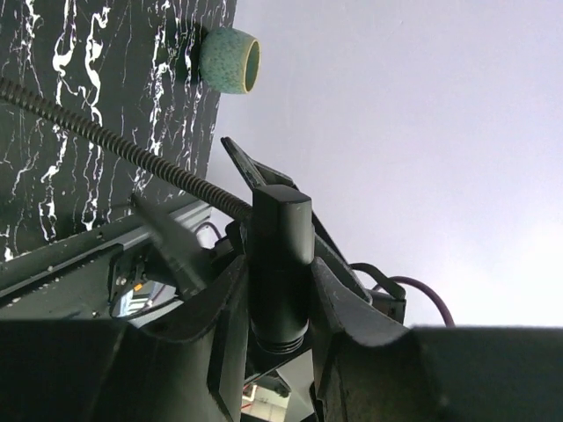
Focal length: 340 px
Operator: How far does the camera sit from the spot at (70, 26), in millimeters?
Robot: Approximately 305 millimeters
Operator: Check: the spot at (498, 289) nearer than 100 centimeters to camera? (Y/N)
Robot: Y
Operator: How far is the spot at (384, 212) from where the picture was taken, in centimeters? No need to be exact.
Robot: Approximately 78 centimeters
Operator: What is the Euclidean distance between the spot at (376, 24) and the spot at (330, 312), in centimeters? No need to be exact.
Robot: Approximately 77 centimeters
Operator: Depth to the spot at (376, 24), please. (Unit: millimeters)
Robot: Approximately 701 millimeters
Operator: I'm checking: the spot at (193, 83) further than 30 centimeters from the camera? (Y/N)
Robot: Y
